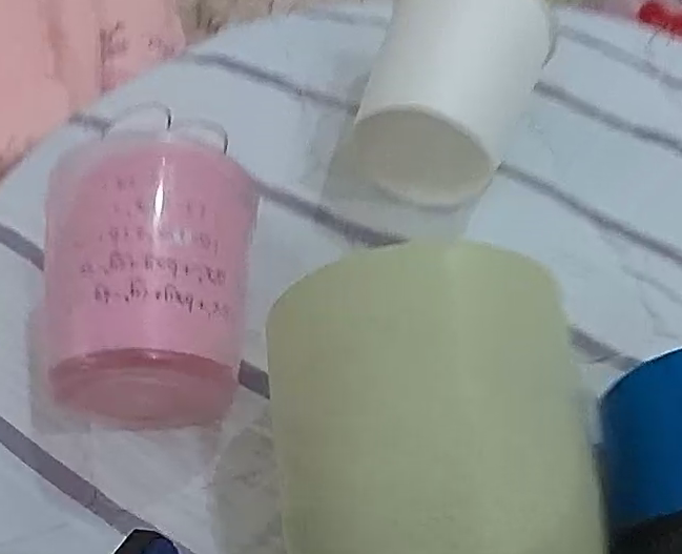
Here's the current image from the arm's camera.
The distance between the camera and the point at (312, 380) comes out to 13.7 cm.
The depth gap between the point at (238, 522) and the farther point at (478, 180) is 5.0 cm.
Seen from the camera, the point at (267, 443) lies at a depth of 18.5 cm.
The range from the camera to the point at (156, 209) is 17.0 cm.
The point at (614, 2) is at a depth of 53.9 cm.
